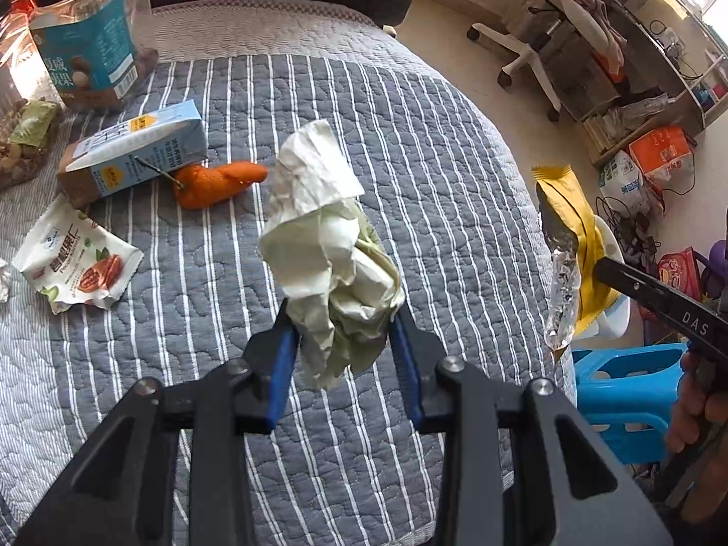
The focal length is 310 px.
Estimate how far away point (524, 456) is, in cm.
4.9
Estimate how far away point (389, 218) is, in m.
0.273
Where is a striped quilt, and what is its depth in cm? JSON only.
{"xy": [432, 156], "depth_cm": 32.0}
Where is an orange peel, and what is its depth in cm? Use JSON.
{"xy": [216, 183], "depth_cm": 21.1}
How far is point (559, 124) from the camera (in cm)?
113.3
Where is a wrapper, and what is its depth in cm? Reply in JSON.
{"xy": [570, 236], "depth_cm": 15.8}
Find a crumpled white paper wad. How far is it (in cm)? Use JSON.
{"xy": [332, 241], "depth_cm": 10.1}
